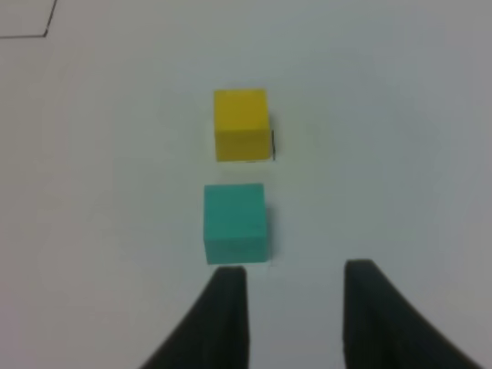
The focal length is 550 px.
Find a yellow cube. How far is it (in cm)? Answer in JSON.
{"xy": [240, 110], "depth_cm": 41.2}
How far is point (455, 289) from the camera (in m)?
0.373
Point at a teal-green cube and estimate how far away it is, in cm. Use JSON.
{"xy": [235, 216], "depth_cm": 35.9}
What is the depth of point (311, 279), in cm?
37.3
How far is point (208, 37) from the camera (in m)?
0.515
